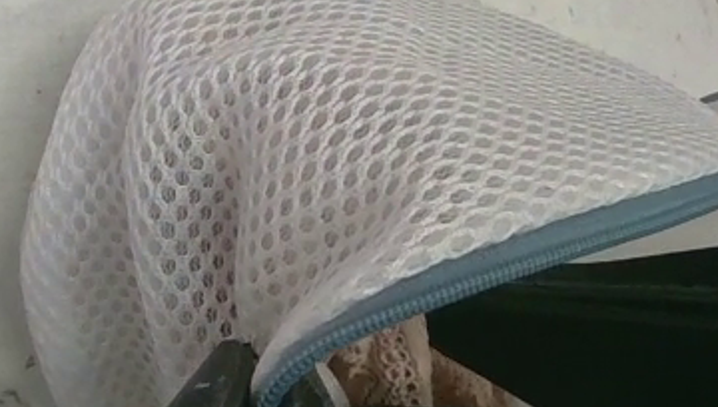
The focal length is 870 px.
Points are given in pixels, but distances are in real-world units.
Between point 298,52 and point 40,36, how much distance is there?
0.082m

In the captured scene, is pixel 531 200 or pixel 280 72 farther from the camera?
pixel 280 72

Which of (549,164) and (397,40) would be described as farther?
(397,40)

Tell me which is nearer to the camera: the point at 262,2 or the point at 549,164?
the point at 549,164

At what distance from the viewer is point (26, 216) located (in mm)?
186

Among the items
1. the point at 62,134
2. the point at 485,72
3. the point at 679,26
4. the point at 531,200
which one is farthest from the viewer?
the point at 679,26

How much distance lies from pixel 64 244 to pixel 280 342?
0.080 metres

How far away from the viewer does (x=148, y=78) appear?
6.80 inches

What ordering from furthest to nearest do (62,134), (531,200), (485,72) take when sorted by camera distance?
(62,134) → (485,72) → (531,200)

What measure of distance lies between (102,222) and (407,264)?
0.272 ft

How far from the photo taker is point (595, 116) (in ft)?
0.489

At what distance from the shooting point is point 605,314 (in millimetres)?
165

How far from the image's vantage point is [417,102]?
150mm

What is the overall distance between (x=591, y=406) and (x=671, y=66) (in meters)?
0.309

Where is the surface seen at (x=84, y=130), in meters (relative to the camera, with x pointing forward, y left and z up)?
(0.181, 0.058, 0.015)

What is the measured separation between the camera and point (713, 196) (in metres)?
0.138

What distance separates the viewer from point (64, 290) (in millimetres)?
184

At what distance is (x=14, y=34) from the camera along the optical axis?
204 millimetres

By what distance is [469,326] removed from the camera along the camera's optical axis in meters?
0.175

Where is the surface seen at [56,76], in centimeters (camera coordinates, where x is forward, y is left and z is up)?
(21.1, 7.5, 3.1)

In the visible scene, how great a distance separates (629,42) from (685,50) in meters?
0.059

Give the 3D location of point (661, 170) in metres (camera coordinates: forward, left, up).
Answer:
(0.137, -0.046, 0.005)
